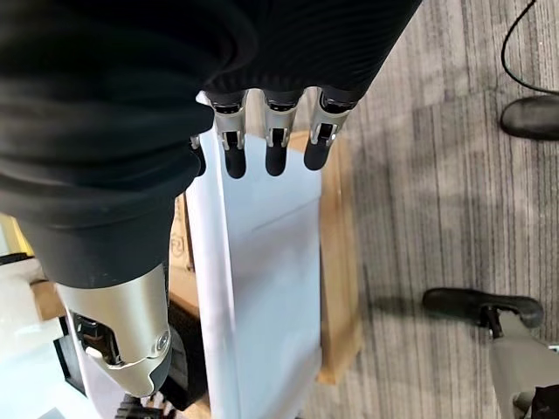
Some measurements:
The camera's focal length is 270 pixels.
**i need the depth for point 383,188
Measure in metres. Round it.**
Estimated at 0.58 metres.

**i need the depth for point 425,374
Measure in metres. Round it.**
Estimated at 0.61 metres.

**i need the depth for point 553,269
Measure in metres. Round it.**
Estimated at 0.47 metres.

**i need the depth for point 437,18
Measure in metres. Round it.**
Estimated at 0.50 metres.

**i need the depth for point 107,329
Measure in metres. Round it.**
Estimated at 0.08 metres.

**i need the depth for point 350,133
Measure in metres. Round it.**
Estimated at 0.60 metres.

